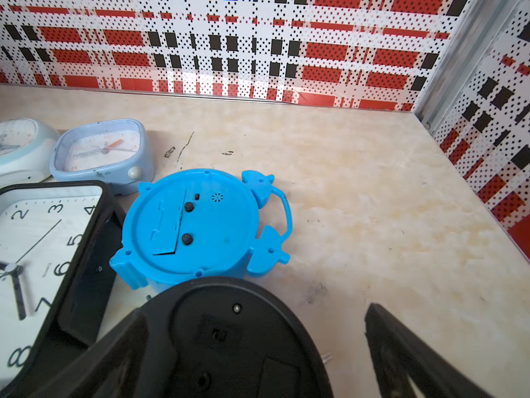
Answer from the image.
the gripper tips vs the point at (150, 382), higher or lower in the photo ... higher
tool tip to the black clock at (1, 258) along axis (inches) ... 2.5
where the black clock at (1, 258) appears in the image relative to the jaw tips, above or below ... above
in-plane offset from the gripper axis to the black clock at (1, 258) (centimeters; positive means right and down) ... [-18.5, 2.3]
